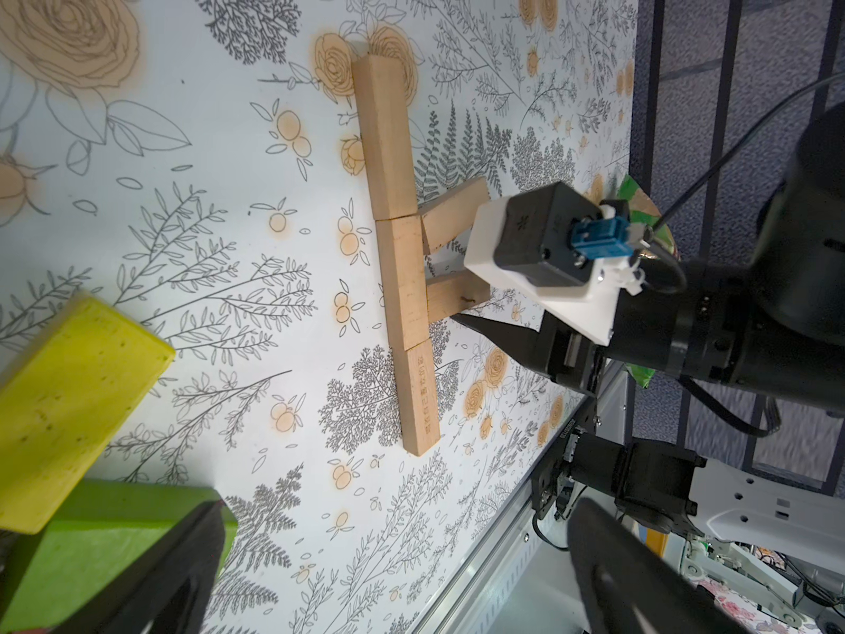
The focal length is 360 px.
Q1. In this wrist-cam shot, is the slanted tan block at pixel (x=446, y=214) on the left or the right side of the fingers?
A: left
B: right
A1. B

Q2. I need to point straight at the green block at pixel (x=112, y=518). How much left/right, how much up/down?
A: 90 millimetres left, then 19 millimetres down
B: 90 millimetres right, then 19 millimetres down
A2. A

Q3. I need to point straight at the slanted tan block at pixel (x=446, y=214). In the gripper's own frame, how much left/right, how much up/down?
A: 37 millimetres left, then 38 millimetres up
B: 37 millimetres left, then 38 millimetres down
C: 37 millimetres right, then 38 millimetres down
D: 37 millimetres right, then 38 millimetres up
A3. D

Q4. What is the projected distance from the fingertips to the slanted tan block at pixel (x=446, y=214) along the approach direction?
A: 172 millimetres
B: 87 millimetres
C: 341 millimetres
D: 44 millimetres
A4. A

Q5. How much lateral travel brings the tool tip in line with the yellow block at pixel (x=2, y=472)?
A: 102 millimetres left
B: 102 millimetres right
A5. A

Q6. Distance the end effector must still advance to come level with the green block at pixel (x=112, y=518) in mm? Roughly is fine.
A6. 12 millimetres

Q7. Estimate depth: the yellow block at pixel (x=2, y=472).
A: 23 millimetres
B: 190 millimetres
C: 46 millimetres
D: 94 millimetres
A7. D

